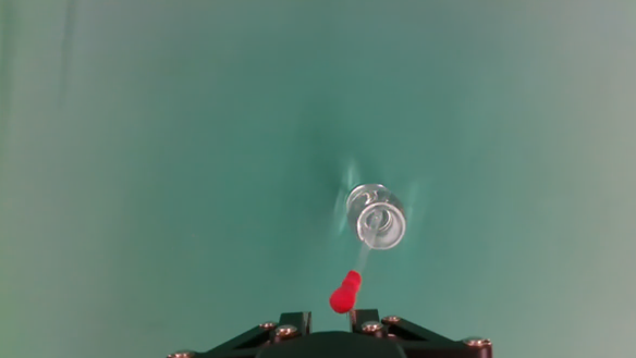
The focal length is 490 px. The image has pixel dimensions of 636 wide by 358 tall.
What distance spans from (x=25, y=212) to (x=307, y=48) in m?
0.284

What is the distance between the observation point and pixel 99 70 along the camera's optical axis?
42.2 cm

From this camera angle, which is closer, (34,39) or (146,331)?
(34,39)

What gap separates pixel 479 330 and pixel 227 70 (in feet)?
1.061

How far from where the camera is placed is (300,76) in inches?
16.52

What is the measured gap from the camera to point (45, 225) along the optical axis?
440 millimetres

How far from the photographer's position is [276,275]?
0.442 meters

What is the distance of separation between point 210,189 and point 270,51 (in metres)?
0.129

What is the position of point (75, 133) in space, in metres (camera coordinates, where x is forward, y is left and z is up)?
(0.430, 0.206, 0.039)

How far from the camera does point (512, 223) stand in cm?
43.2

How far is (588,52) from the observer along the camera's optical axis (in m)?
0.411

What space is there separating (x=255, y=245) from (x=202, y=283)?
2.36 inches

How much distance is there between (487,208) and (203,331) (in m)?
0.279

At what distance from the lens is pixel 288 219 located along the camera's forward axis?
436 millimetres

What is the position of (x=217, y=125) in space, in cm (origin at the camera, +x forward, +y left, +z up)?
(42.6, 8.6, 4.6)

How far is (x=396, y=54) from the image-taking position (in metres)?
0.415

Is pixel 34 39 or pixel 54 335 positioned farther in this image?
pixel 54 335

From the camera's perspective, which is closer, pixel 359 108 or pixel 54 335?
pixel 359 108

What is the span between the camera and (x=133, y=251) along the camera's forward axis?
0.442m

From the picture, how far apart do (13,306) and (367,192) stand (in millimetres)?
335

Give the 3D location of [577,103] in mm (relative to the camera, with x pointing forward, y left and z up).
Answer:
(417, -222, 64)
